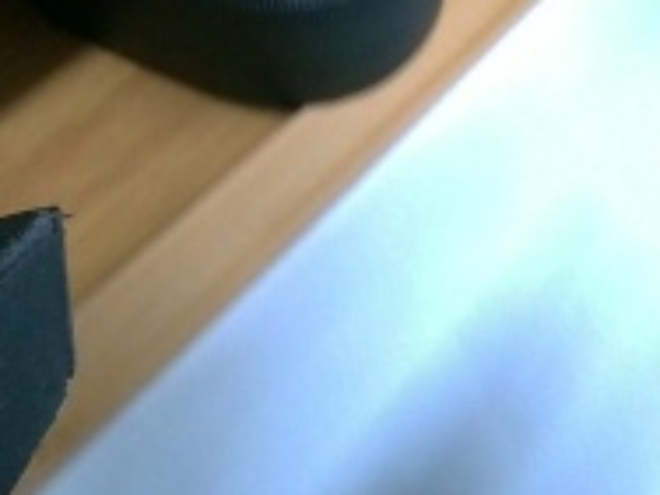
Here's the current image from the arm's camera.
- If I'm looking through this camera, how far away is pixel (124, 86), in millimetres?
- That's 193 mm.
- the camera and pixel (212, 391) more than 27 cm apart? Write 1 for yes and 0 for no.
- 0
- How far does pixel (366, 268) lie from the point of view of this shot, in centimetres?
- 17.4 cm or so.
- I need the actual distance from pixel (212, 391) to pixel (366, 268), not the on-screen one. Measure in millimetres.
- I get 43 mm.
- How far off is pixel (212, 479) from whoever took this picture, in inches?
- Pixel (212, 479) sits about 6.0 in away.
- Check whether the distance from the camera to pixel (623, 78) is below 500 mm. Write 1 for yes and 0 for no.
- 1
